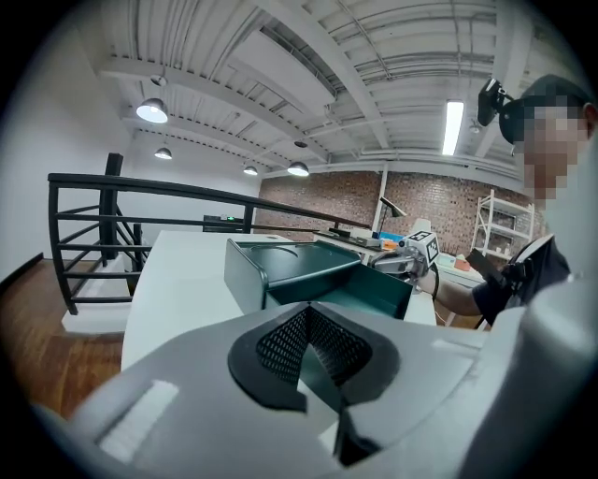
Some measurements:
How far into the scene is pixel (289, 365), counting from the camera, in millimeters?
Close to 79mm.
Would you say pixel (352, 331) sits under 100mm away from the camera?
yes
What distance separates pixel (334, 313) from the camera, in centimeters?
Pixel (334, 313) sits about 8.5cm away.
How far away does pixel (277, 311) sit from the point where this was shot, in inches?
3.6in, roughly.
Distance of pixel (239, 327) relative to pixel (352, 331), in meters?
Around 0.063m.
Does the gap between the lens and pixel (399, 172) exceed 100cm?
yes
